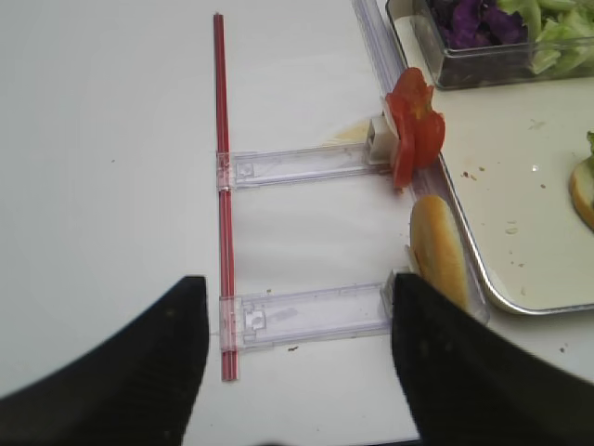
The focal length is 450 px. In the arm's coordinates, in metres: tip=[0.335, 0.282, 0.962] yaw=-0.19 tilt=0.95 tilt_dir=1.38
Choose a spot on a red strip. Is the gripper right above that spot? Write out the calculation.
Red strip: pixel (229, 369)
Where the gripper would land: (296, 419)
Gap right in the image ≈ -0.046 m
Gap up in the image ≈ 0.032 m
Image right, in the arm's axes = (cos(yaw), sin(yaw)) = (cos(-0.19), sin(-0.19)) = (0.982, -0.189)
Image up, in the arm's axes = (-sin(yaw), cos(yaw)) = (0.189, 0.982)
Move = gap right · image right + gap up · image up = -0.046 · (0.982, -0.189) + 0.032 · (0.189, 0.982) = (-0.039, 0.040) m
Goal = tip + move = (0.335, 0.282) + (-0.039, 0.040) = (0.296, 0.322) m
Distance to move = √((-0.039)² + 0.040²) = 0.056 m
Lined up (within 0.02 m)? 0.056 ≥ 0.02, so no
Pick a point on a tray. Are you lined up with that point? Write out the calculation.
Tray: pixel (510, 160)
Where the gripper would land: (296, 419)
Gap right in the image ≈ 0.189 m
Gap up in the image ≈ 0.204 m
Image right, in the arm's axes = (cos(yaw), sin(yaw)) = (cos(-0.19), sin(-0.19)) = (0.982, -0.189)
Image up, in the arm's axes = (-sin(yaw), cos(yaw)) = (0.189, 0.982)
Move = gap right · image right + gap up · image up = 0.189 · (0.982, -0.189) + 0.204 · (0.189, 0.982) = (0.224, 0.165) m
Goal = tip + move = (0.335, 0.282) + (0.224, 0.165) = (0.559, 0.447) m
Distance to move = √(0.224² + 0.165²) = 0.278 m
Lined up (within 0.02 m)? 0.278 ≥ 0.02, so no
